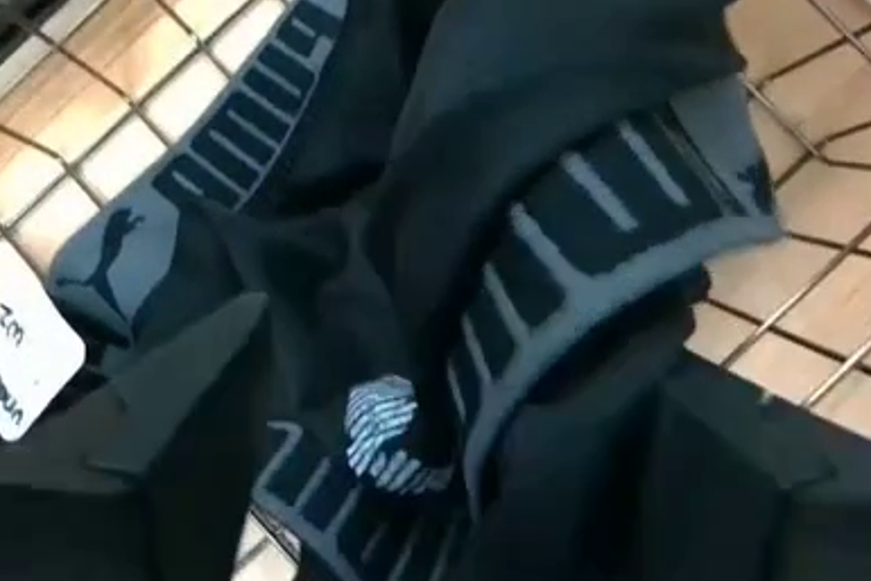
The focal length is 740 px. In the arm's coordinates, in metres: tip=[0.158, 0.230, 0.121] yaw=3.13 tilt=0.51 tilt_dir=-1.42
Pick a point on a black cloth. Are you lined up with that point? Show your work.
Black cloth: at (541, 141)
Going straight down, the gripper lands at: (429, 342)
Offset right in the image ≈ 0.014 m
Offset up in the image ≈ 0.025 m
Image right, in the arm's axes = (cos(yaw), sin(yaw)) = (cos(3.13), sin(3.13)) = (-1.000, 0.012)
Image up, in the arm's axes = (-sin(yaw), cos(yaw)) = (-0.012, -1.000)
Move = offset right * image right + offset up * image up = 0.014 * (-1.000, 0.012) + 0.025 * (-0.012, -1.000) = (-0.014, -0.025) m
Goal = tip + move = (0.158, 0.230) + (-0.014, -0.025) = (0.144, 0.205) m
Length of the move = sqrt((-0.014)^2 + (-0.025)^2) = 0.029 m
Lined up (within 0.02 m)? 0.029 >= 0.02, so no
